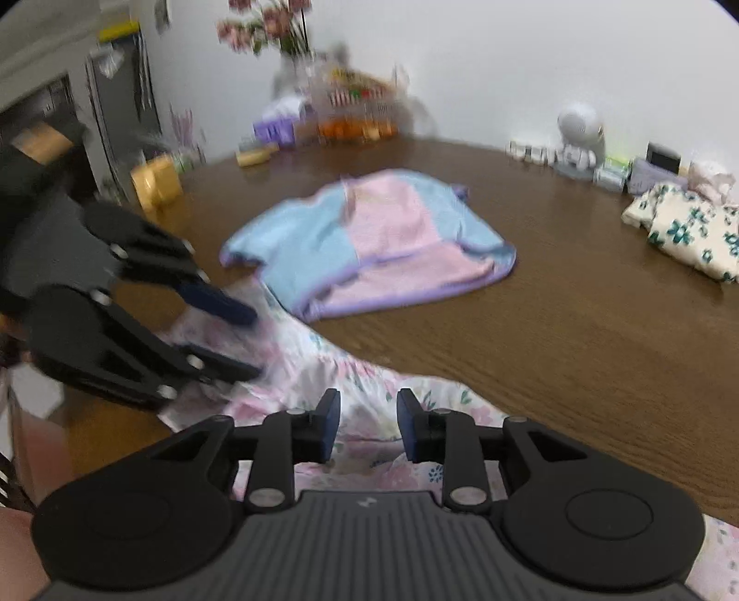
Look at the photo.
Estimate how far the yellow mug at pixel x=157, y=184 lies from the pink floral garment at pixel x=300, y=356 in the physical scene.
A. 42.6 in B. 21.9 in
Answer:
B
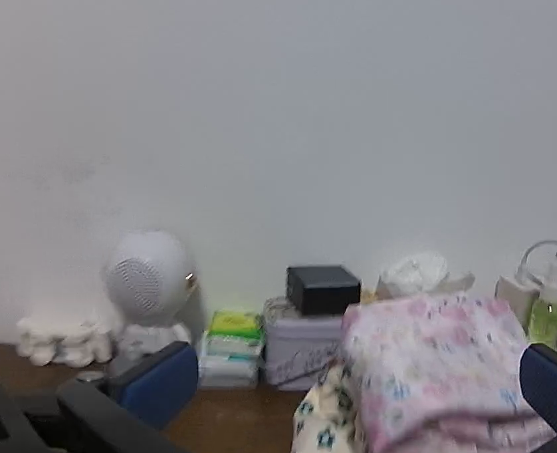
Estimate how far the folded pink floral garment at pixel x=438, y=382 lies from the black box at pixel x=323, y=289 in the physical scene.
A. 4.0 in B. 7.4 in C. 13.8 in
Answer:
B
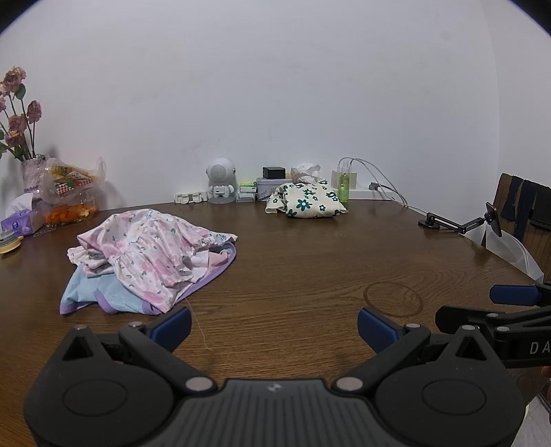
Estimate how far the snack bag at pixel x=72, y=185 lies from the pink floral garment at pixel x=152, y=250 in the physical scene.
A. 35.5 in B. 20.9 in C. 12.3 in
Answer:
B
